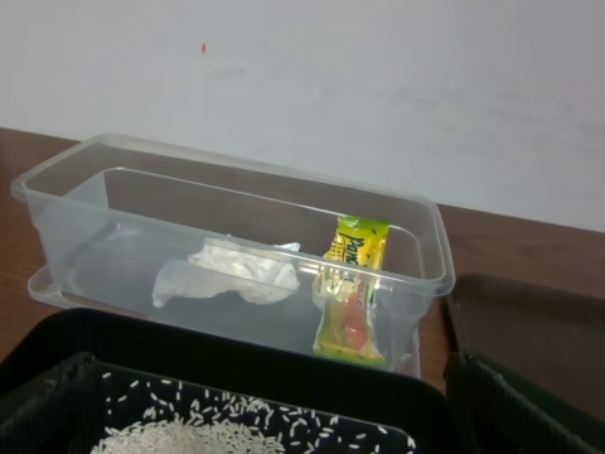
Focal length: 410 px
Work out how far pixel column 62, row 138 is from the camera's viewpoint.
Roughly 62.2 cm

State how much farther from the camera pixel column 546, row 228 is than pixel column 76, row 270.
Roughly 29.1 cm

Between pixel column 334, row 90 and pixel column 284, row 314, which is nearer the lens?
Pixel column 284, row 314

